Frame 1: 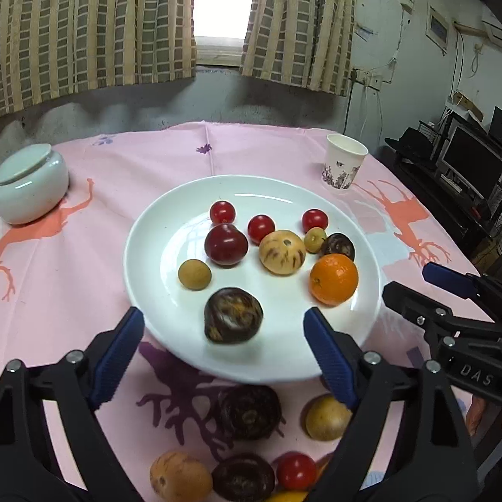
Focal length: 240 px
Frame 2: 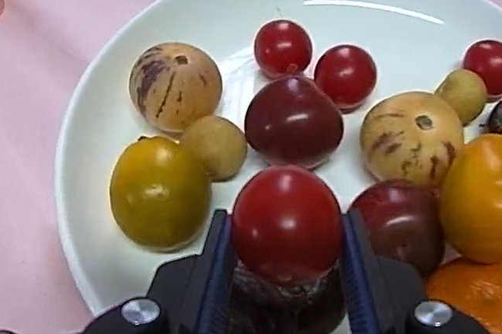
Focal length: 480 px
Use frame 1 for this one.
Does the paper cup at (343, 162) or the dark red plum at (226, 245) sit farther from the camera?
the paper cup
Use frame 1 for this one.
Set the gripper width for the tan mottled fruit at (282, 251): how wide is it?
45 mm
